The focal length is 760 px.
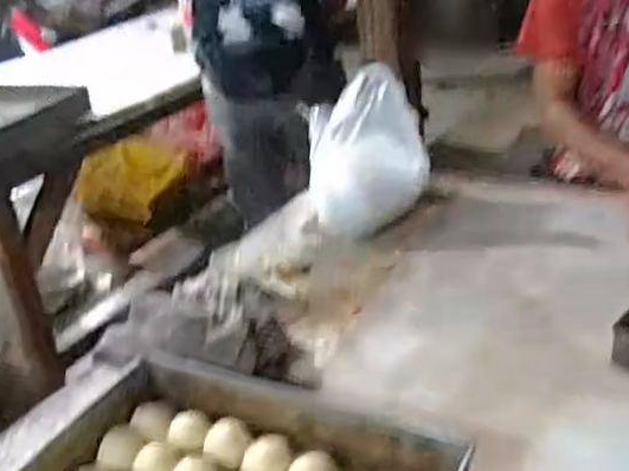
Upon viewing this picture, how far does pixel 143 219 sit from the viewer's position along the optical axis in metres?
2.79

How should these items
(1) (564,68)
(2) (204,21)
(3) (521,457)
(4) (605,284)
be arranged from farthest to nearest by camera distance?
(2) (204,21), (1) (564,68), (4) (605,284), (3) (521,457)

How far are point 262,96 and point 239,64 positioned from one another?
10.8 cm

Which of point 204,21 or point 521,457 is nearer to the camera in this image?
point 521,457

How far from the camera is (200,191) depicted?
2944 millimetres

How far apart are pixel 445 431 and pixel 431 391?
164mm

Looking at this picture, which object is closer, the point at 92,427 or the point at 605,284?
the point at 92,427

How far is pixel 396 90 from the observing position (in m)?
1.31

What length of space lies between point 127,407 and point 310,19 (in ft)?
4.52

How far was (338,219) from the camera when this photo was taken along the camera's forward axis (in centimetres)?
135.2

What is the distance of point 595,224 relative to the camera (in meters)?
1.27

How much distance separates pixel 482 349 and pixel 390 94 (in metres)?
0.48

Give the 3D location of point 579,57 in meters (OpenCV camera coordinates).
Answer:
(0.457, -0.308, 1.299)

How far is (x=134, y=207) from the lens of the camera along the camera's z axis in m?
2.77

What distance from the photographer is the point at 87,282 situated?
2.44 m

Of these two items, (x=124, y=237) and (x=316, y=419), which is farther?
(x=124, y=237)

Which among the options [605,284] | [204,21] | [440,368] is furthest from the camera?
[204,21]

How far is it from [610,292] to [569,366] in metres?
0.17

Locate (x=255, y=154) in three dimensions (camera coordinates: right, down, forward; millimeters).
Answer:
(-168, -232, 2190)

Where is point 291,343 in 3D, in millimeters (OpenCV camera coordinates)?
(-31, 149, 1054)

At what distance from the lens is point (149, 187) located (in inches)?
111.46

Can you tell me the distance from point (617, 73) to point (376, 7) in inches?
18.21

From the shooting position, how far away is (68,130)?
201.2 centimetres
